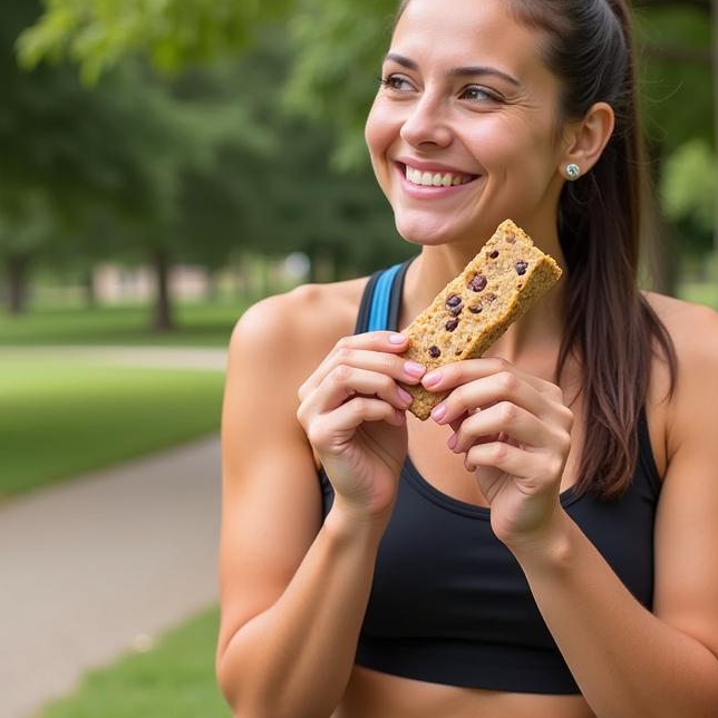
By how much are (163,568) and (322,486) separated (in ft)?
20.6

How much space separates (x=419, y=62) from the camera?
6.89 ft

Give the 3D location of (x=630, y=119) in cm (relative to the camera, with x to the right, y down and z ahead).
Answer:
(46, -41, 239)

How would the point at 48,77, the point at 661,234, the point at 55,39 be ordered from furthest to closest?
the point at 48,77 → the point at 55,39 → the point at 661,234

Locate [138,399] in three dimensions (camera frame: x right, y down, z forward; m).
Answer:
(-3.10, 0.57, 19.51)

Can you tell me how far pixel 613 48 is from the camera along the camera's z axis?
2.28 metres

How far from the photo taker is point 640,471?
215 cm

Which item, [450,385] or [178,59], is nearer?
[450,385]

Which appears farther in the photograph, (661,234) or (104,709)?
(104,709)

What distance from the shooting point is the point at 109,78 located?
14.0 metres

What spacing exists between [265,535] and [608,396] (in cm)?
57

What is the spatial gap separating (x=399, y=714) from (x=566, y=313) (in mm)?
735

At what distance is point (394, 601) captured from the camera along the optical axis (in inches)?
82.3

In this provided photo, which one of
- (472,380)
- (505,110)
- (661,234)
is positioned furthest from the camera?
(661,234)

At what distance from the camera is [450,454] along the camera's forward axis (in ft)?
7.23

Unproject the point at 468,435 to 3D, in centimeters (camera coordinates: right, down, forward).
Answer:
(14, 9, 174)

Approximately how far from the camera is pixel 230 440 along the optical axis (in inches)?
89.1

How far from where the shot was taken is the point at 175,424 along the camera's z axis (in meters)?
16.1

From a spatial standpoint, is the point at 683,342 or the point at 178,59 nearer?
the point at 683,342

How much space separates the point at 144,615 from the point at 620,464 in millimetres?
5362

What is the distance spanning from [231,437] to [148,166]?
12792mm

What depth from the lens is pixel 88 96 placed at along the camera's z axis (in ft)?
45.5

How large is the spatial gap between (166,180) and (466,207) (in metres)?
14.0
